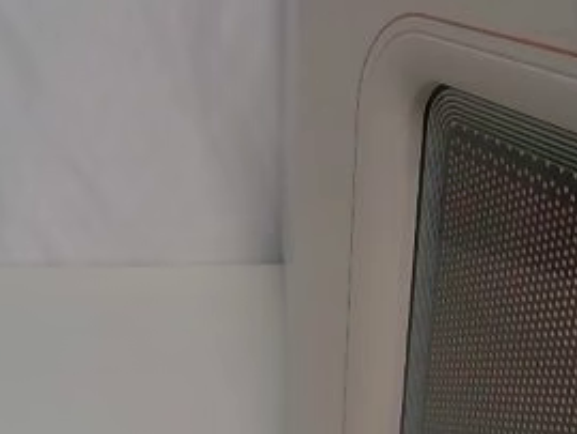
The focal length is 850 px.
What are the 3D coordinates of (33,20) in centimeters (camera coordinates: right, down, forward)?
(-14.9, -11.5, 50.7)

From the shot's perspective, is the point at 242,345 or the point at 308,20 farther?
the point at 242,345

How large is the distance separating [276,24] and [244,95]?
1.88 inches

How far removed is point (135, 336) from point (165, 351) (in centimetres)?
2.4

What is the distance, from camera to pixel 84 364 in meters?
0.458

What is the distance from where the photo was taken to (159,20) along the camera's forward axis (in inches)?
20.12

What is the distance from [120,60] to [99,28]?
0.022m

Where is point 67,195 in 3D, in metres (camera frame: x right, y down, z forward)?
(-0.140, -0.013, 0.550)

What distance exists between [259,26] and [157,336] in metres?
0.194

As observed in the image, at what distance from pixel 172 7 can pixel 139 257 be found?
0.541ft

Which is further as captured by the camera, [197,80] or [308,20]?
[197,80]

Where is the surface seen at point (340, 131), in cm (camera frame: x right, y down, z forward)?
(1.5, -2.4, 23.5)

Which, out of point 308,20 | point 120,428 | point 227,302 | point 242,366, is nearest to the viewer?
point 308,20

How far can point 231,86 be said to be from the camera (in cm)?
52.8

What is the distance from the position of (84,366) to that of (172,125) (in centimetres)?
16.3

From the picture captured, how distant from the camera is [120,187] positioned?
21.66 inches

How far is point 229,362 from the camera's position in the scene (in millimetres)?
463

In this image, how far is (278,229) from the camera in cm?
56.7

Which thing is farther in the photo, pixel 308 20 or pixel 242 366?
pixel 242 366

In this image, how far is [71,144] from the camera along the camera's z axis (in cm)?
53.8

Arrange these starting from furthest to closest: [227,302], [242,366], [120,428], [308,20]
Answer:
[227,302] > [242,366] > [120,428] > [308,20]

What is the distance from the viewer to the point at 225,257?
0.572 meters

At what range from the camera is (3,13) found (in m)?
0.505
